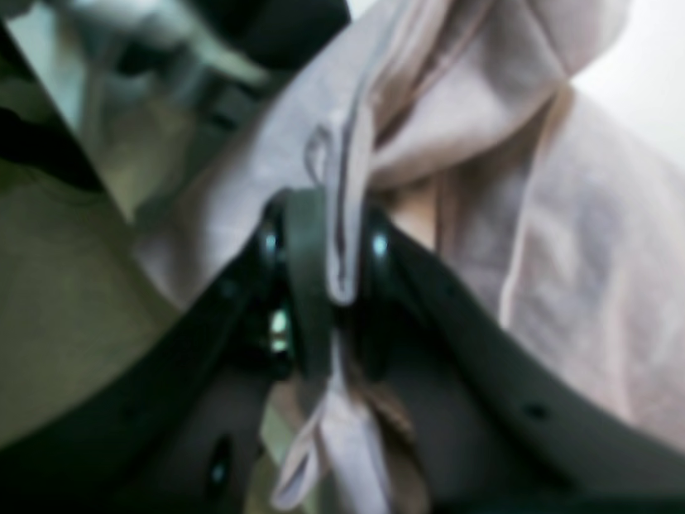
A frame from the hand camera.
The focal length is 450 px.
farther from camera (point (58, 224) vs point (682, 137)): point (58, 224)
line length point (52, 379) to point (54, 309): 0.16 m
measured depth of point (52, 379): 1.03 m
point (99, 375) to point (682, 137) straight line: 1.11 m
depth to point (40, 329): 1.03 m
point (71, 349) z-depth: 1.02 m
